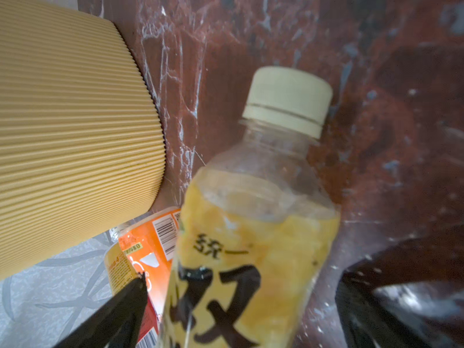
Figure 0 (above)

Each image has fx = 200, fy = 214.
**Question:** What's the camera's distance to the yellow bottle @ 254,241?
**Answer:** 6.0 cm.

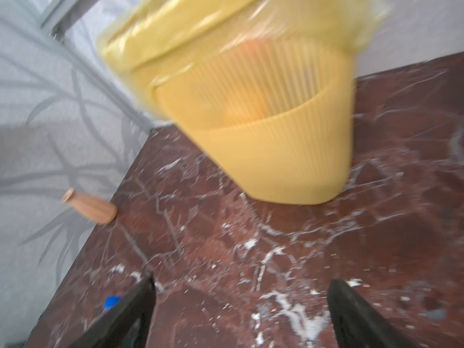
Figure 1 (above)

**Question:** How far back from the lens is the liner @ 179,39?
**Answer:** 12.9 cm.

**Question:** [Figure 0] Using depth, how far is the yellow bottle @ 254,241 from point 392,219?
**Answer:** 5.5 cm.

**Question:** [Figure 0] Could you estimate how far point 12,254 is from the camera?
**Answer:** 16.9 cm.

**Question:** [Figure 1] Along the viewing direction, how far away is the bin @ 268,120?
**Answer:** 17.9 cm.

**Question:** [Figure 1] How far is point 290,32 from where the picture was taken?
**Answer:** 12.1 cm.

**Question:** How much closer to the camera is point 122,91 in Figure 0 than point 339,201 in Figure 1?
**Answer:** 12.4 cm.

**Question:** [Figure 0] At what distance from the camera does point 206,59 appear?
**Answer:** 12.7 cm.

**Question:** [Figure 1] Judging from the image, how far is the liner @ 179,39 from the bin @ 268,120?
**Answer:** 9.2 cm.

